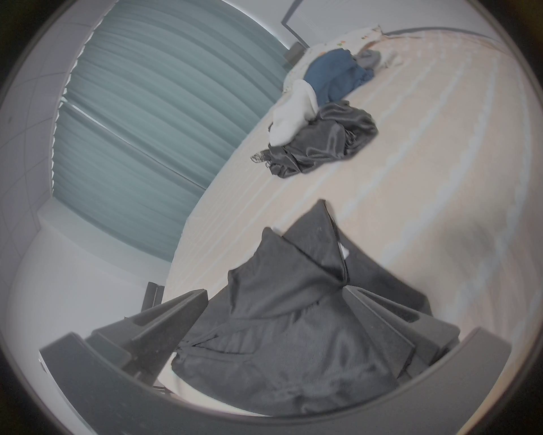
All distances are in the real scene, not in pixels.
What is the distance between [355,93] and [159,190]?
1.935 m

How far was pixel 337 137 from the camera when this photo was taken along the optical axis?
0.668 feet

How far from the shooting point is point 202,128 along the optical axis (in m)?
1.237

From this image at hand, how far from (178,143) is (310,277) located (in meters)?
1.699

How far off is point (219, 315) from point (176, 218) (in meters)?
1.886

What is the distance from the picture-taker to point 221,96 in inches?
43.59

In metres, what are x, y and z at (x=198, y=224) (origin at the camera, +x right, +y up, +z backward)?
(-0.446, -0.042, -0.838)

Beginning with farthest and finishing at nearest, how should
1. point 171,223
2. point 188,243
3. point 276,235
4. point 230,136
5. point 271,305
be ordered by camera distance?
point 171,223
point 230,136
point 188,243
point 276,235
point 271,305

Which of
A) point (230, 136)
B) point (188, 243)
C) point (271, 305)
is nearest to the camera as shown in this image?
point (271, 305)

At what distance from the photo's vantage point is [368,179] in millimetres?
167

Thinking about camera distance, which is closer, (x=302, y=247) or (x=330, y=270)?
(x=330, y=270)

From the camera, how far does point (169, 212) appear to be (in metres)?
1.652

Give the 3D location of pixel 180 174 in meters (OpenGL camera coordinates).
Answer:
(-1.006, 0.483, -1.433)

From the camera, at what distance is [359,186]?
6.83 inches

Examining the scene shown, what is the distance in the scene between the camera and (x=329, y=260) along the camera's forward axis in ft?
0.495

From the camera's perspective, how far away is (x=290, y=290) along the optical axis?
156 millimetres

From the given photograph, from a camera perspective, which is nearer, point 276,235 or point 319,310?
point 319,310

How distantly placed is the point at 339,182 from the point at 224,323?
1.001 feet

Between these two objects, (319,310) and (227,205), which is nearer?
(319,310)

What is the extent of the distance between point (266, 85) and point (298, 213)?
156.1cm

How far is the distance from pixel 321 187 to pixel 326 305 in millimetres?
170

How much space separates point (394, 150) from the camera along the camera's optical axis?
0.149 meters

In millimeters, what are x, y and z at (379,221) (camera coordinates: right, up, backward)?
(116, -4, -136)
